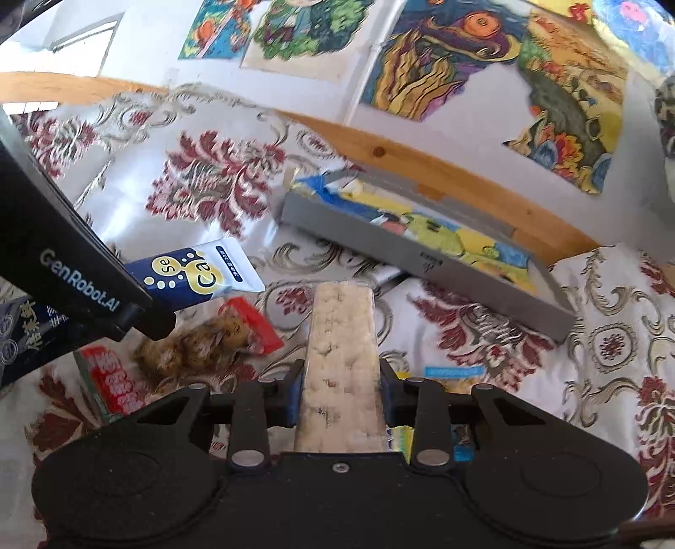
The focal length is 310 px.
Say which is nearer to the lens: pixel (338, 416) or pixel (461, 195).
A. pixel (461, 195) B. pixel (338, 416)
B
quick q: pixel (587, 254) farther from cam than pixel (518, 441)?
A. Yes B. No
A
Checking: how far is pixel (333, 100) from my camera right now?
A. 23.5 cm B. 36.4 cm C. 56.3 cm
C
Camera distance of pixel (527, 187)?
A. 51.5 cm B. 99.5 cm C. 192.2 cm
A
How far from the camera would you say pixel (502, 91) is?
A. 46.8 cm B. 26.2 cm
A
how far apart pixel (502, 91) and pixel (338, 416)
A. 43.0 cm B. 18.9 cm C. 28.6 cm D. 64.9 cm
D
